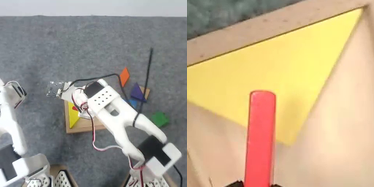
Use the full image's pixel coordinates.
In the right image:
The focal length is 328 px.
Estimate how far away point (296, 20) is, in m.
0.140
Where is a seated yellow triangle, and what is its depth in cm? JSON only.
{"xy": [280, 68], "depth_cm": 14.4}
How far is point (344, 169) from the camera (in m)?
0.169
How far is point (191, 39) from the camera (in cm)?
13.7
